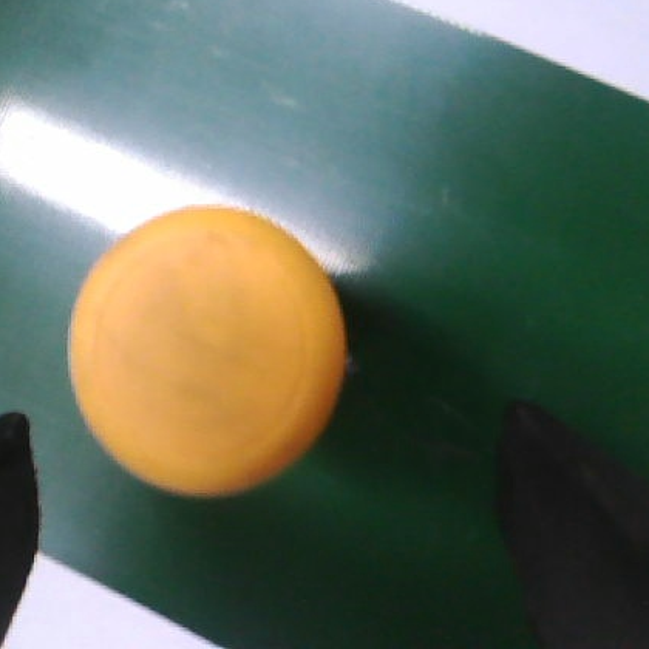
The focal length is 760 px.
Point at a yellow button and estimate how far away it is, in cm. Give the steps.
Location: (209, 325)
Edge pixels: (94, 435), (319, 266)
Size in pixels = √((319 - 94)² + (435 - 266)²) = 281 px
Real size ≈ 4.1 cm
Depth = focal length · real size / size in pixels = 760 · 4.1 / 281 = 11.1 cm
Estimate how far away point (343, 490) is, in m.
0.172
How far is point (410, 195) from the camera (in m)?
0.175
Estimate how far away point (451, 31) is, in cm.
17.6
